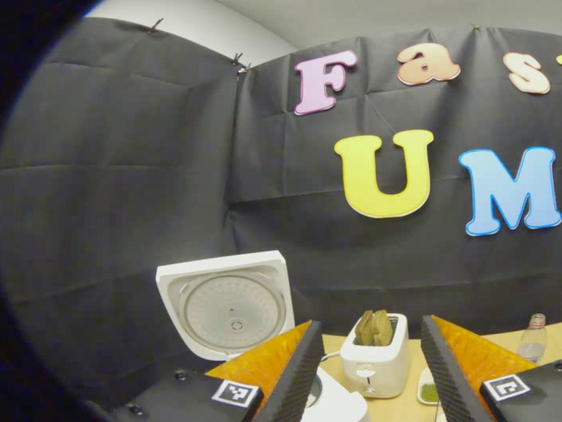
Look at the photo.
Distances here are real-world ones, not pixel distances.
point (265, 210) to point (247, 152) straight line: 31.7 centimeters
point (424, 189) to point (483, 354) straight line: 76.1 centimeters
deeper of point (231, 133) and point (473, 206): point (231, 133)
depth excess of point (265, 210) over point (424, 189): 32.3 centimeters
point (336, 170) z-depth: 89.1 centimeters
